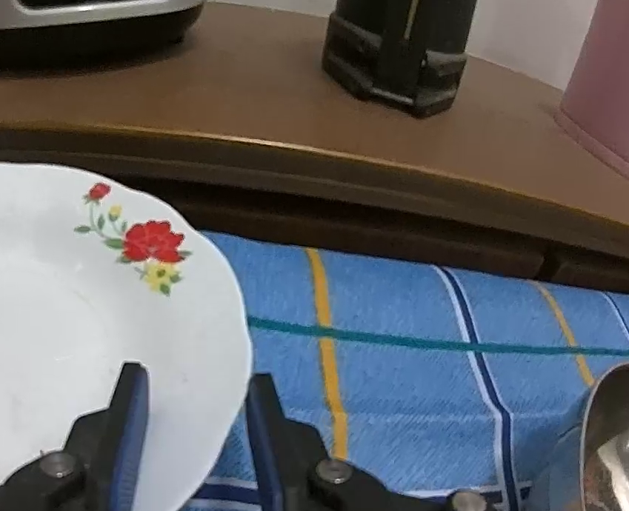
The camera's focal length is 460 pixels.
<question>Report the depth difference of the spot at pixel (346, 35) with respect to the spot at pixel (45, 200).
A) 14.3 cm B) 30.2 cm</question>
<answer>A</answer>
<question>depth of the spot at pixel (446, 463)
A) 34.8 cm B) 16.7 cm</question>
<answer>B</answer>
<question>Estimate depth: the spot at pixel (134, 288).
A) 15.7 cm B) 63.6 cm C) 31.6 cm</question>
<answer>A</answer>
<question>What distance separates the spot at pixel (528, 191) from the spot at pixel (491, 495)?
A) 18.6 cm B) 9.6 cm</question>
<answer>A</answer>
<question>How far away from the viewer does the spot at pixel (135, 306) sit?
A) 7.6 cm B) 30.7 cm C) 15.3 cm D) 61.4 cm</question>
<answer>C</answer>
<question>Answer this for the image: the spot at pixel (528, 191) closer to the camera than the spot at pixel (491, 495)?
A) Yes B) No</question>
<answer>B</answer>
